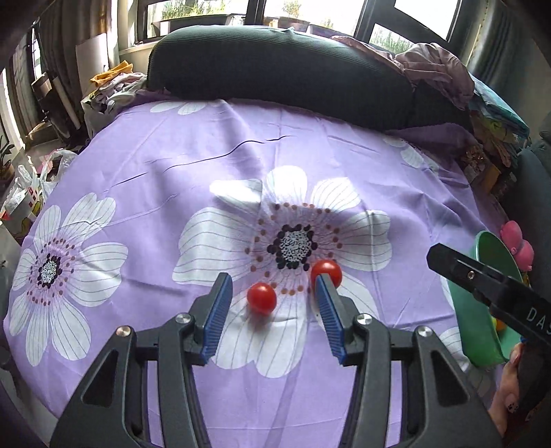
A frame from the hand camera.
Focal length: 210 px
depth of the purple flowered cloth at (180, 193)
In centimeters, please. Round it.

approximately 22 cm

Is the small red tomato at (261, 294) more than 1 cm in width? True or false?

true

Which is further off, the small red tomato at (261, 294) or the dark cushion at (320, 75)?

the dark cushion

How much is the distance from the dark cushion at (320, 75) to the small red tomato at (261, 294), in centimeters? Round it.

approximately 49 cm

